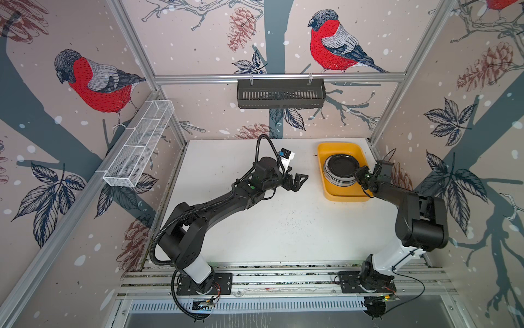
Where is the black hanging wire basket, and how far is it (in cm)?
(295, 95), 106.8 cm
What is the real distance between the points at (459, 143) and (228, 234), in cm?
93.6
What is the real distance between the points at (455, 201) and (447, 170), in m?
0.11
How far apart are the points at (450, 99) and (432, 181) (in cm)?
31.8
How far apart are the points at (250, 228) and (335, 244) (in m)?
0.38
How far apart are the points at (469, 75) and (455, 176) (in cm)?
33.9
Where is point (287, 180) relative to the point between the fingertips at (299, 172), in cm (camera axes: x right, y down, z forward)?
-5.7, 2.2, -8.6
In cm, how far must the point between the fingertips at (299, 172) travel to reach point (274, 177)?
14.6
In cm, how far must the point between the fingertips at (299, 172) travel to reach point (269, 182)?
17.1
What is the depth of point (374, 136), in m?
1.22
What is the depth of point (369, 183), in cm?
76.6
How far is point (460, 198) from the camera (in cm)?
68.5
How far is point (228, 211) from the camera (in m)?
0.54
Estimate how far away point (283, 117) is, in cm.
115.8
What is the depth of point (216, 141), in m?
1.24
